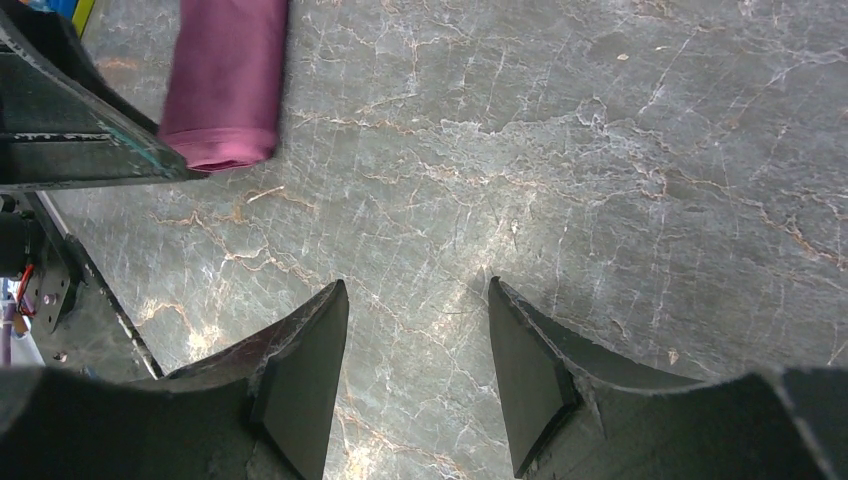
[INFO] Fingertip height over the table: 4.4 cm
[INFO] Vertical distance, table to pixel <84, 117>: 8.4 cm
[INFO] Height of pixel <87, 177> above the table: 7.9 cm
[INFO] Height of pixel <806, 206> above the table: 0.0 cm
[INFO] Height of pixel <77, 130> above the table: 8.5 cm
